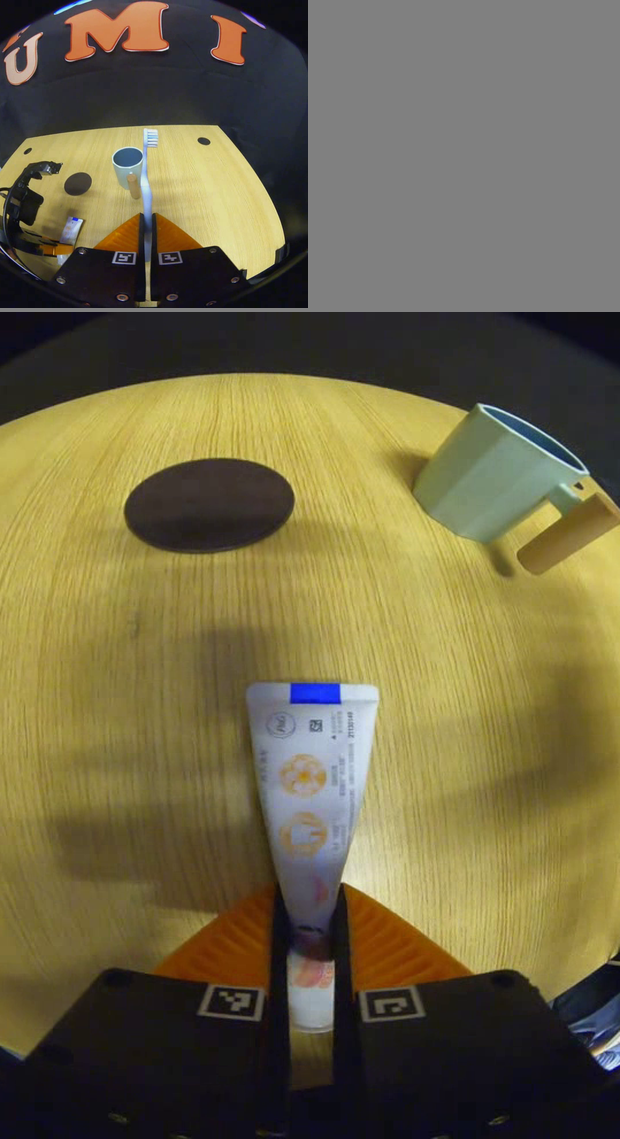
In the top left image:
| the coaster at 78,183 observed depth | 360 millimetres. |
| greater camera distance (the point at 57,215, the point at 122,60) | The point at 122,60. |
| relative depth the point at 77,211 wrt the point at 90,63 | -53 millimetres. |
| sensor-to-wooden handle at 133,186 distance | 281 millimetres. |
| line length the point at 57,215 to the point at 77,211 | 67 millimetres. |
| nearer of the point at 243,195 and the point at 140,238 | The point at 140,238. |
